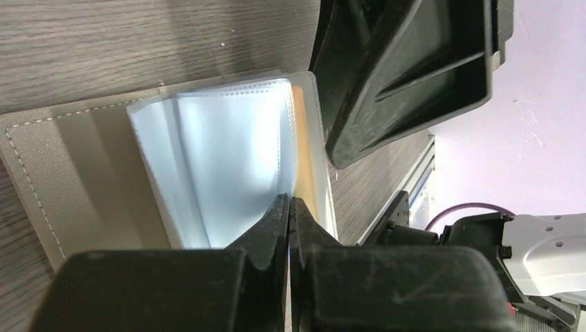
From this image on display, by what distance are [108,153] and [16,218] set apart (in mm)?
37

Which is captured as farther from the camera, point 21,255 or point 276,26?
point 276,26

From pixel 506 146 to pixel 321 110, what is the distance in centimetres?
52.4

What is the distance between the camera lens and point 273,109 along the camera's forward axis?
129 mm

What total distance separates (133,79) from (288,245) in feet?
0.326

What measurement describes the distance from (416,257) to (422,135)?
0.556m

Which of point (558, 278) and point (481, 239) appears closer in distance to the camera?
point (558, 278)

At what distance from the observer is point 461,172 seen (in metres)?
0.610

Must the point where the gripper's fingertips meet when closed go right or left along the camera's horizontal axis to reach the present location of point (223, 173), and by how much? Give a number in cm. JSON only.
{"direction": "left", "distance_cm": 3.0}

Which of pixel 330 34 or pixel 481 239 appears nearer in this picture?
pixel 330 34

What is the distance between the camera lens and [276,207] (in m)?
0.127

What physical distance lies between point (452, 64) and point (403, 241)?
0.276 metres

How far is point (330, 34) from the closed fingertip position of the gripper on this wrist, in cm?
9.1

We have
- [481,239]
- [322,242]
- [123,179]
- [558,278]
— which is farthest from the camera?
[481,239]

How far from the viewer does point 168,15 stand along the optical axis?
0.139 m

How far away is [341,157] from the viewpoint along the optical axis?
0.450 feet

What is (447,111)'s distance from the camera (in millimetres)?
141

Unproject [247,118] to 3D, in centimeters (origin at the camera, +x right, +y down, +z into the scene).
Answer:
(-2.0, -2.2, 13.1)

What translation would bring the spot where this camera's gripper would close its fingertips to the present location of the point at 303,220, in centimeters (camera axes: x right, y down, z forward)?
(0.6, 0.1, -4.1)

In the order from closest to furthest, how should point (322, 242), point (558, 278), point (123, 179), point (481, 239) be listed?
point (322, 242), point (123, 179), point (558, 278), point (481, 239)

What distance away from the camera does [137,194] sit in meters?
0.136

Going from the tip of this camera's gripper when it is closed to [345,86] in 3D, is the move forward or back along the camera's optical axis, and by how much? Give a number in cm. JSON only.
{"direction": "forward", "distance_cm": 2.2}

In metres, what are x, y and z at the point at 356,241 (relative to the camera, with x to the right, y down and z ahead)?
(0.073, 0.084, 0.342)

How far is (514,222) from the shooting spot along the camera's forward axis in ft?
0.975

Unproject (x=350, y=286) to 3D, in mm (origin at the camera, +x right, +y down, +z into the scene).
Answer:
(6, 13, 32)

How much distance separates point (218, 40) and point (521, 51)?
20.36 inches

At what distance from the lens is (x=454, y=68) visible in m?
0.139
